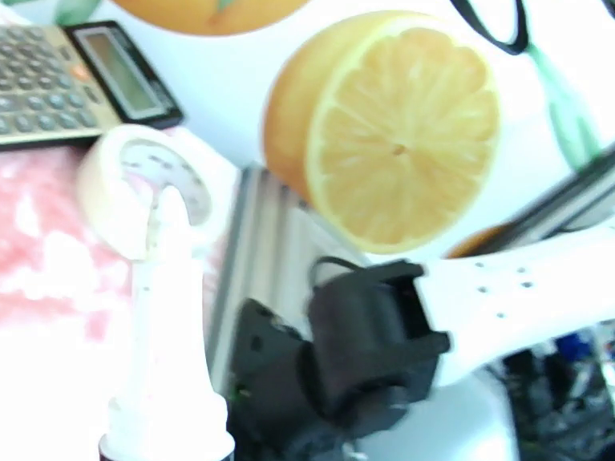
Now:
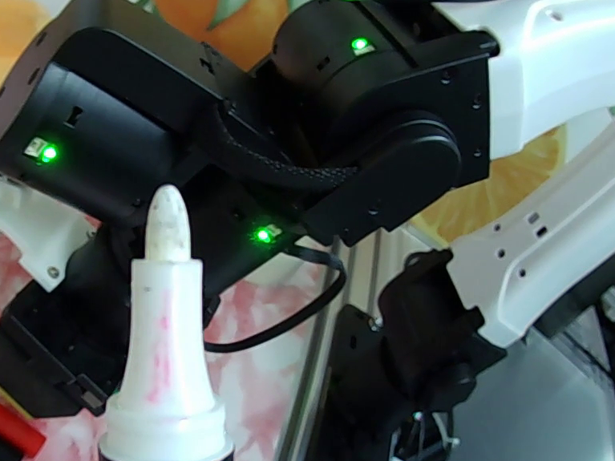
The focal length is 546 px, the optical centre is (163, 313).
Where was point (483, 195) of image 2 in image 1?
[398, 190]
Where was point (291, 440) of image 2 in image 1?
hidden
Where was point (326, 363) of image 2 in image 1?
[226, 366]
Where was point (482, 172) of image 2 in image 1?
moved
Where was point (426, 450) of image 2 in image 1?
out of view
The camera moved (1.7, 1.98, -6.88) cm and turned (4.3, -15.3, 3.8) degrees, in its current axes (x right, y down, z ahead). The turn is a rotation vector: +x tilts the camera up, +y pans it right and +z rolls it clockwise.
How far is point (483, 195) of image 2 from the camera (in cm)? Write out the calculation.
Match in image 1: (398, 190)
Lens distortion: too large to triangulate
Depth by eye ≈ 55.6 cm
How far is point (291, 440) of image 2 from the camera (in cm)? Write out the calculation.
Match in image 1: hidden, so can't triangulate
Depth by eye ≈ 37.7 cm
